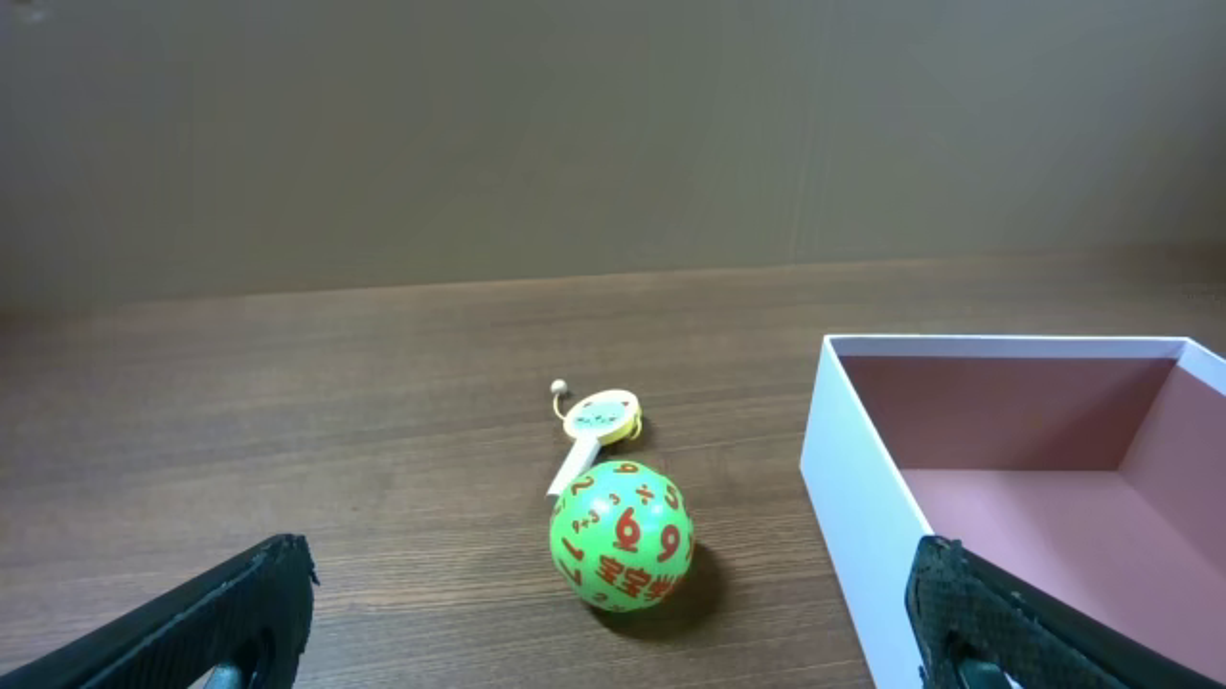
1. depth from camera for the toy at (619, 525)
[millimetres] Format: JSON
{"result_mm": 257}
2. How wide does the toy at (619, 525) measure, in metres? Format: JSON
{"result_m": 0.061}
